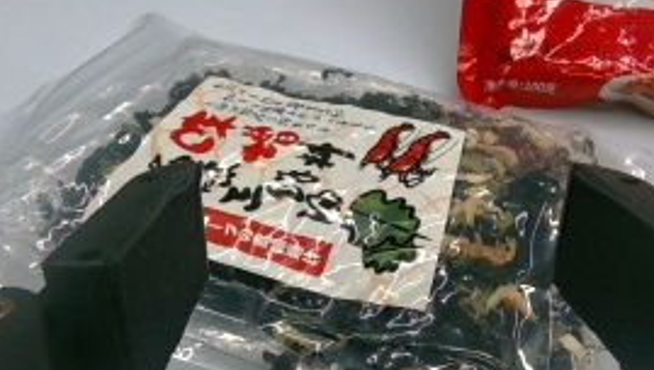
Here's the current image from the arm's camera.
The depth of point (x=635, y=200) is 9.0 centimeters.
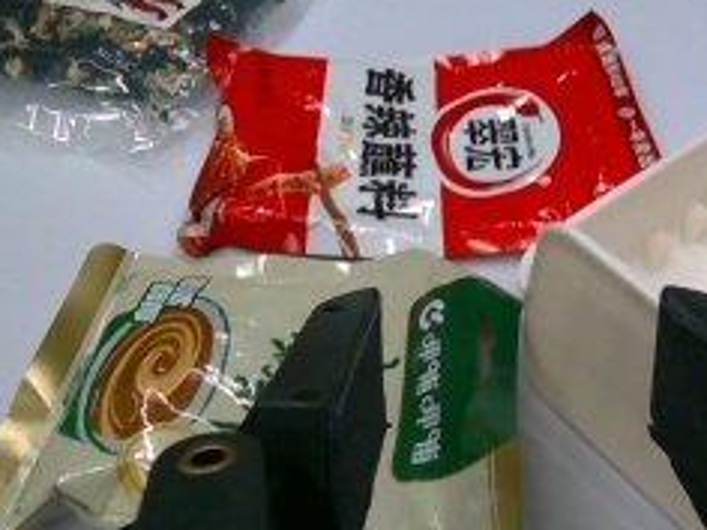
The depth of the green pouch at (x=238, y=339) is 24.5 centimeters.
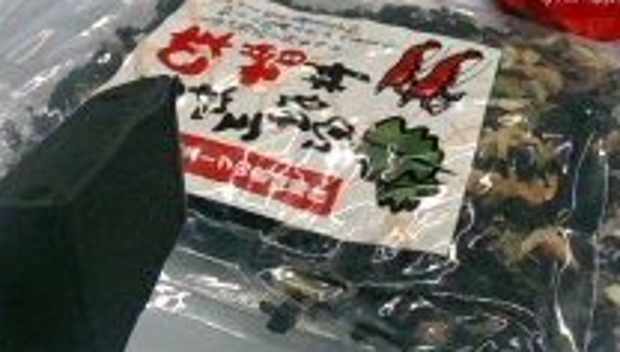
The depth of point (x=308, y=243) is 17.8 centimeters.
